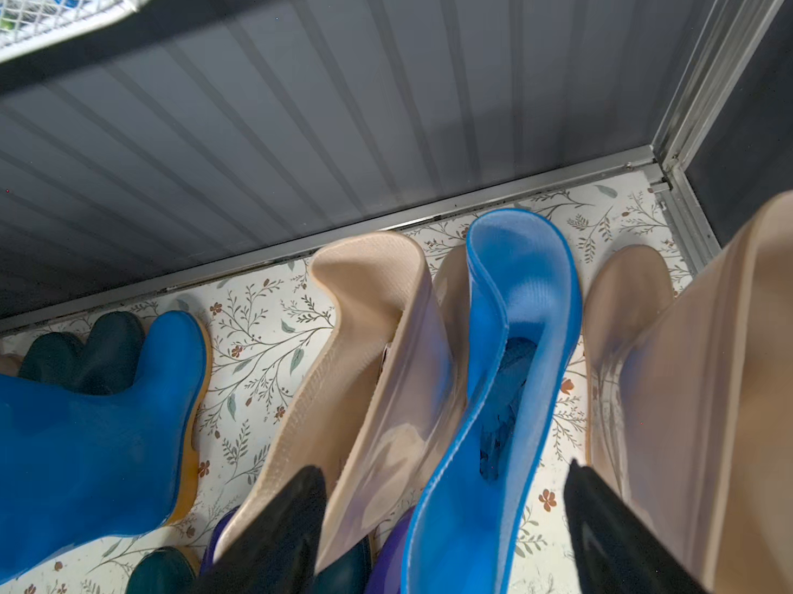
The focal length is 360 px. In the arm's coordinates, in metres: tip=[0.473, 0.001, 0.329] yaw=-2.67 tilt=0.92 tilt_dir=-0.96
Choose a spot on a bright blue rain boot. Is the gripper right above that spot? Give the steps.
Bright blue rain boot: at (66, 467)
Spot straight below the gripper: (508, 472)
Gap right in the picture ≈ -0.361 m
Gap up in the picture ≈ 0.000 m
Picture right, in the arm's axes = (cos(yaw), sin(yaw)) = (cos(-2.67), sin(-2.67)) = (-0.891, -0.454)
Picture up, in the arm's axes = (-sin(yaw), cos(yaw)) = (0.454, -0.891)
Move = gap right · picture right + gap up · picture up = -0.361 · (-0.891, -0.454) + 0.000 · (0.454, -0.891) = (0.322, 0.164) m
New position = tip + move = (0.473, 0.001) + (0.322, 0.164) = (0.795, 0.165) m
Distance to move = √(0.322² + 0.164²) = 0.361 m
Lined up (within 0.02 m)? 0.361 ≥ 0.02, so no
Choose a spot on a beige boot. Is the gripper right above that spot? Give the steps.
Beige boot: at (731, 395)
Spot straight below the gripper: (508, 472)
Gap right in the picture ≈ 0.094 m
Gap up in the picture ≈ 0.026 m
Picture right, in the arm's axes = (cos(yaw), sin(yaw)) = (cos(-2.67), sin(-2.67)) = (-0.891, -0.454)
Picture up, in the arm's axes = (-sin(yaw), cos(yaw)) = (0.454, -0.891)
Move = gap right · picture right + gap up · picture up = 0.094 · (-0.891, -0.454) + 0.026 · (0.454, -0.891) = (-0.072, -0.066) m
New position = tip + move = (0.473, 0.001) + (-0.072, -0.066) = (0.401, -0.065) m
Distance to move = √((-0.072)² + (-0.066)²) = 0.098 m
Lined up (within 0.02 m)? 0.098 ≥ 0.02, so no
